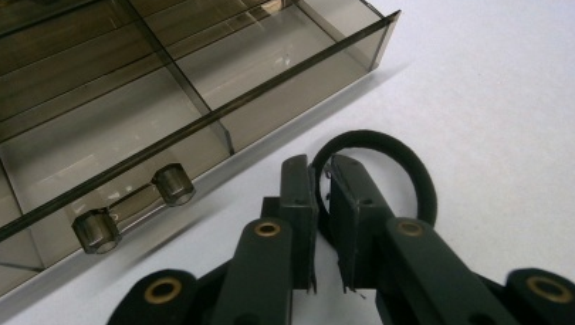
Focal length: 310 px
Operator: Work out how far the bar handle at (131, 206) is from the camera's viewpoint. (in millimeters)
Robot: The estimated depth of the bar handle at (131, 206) from the camera is 94 millimeters.
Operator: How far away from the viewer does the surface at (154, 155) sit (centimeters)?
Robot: From the viewpoint of this photo, the surface at (154, 155) is 8.6 centimeters away.
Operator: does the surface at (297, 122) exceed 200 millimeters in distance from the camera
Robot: No
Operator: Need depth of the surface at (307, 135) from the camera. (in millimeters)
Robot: Seen from the camera, the surface at (307, 135) lies at a depth of 129 millimeters.
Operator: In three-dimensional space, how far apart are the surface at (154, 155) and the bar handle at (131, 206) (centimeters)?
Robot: A straight line from the surface at (154, 155) to the bar handle at (131, 206) would be 2.0 centimeters long.
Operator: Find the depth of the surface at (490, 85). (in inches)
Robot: The surface at (490, 85) is at a depth of 5.7 inches.
